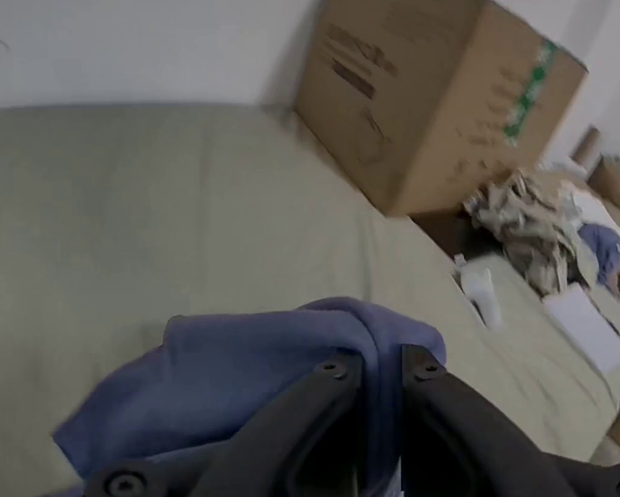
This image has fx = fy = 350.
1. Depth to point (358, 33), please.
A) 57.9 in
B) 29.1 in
B
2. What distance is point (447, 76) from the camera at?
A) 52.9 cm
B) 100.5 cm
A
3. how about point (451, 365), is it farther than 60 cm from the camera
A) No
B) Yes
A
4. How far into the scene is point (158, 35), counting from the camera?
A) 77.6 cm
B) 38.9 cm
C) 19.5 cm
A
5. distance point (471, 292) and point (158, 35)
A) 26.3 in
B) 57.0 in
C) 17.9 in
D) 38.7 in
D
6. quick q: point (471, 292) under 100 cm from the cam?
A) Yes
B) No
A
